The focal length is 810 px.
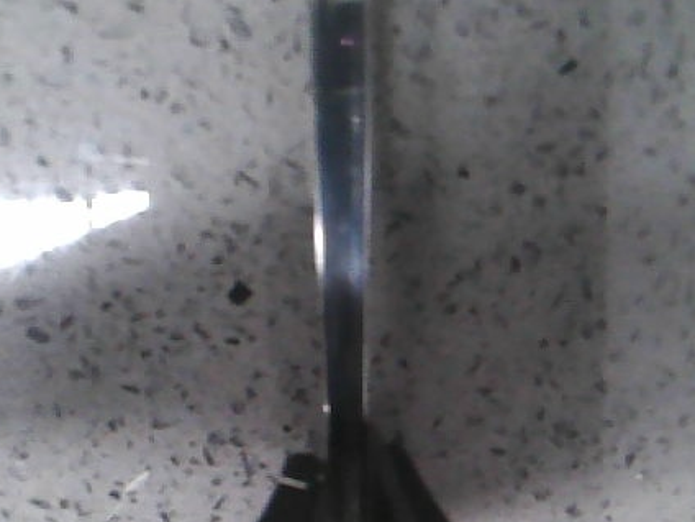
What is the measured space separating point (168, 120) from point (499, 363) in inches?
2.43

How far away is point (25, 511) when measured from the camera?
12.4cm

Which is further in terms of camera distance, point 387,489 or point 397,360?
point 397,360

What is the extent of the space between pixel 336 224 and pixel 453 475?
4.7cm

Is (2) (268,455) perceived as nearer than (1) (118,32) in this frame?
No

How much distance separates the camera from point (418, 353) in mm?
124

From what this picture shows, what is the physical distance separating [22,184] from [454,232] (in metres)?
0.061

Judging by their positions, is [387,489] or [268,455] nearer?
[387,489]

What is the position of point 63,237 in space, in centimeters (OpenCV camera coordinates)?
(-4.0, -0.3, 11.2)

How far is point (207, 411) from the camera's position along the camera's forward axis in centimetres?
12.3

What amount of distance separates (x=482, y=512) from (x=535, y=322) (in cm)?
3.5

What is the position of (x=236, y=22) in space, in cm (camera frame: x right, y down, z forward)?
(-1.4, -3.1, 10.7)

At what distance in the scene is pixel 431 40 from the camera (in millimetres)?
111

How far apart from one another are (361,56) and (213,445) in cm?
6.2

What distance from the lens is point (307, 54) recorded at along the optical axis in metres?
0.109

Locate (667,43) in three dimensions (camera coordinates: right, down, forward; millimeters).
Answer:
(45, -30, 115)

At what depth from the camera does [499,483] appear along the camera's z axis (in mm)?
133

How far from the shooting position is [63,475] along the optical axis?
0.123 metres

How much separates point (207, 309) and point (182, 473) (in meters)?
0.028

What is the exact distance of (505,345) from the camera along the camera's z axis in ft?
0.413

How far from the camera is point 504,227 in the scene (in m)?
0.120
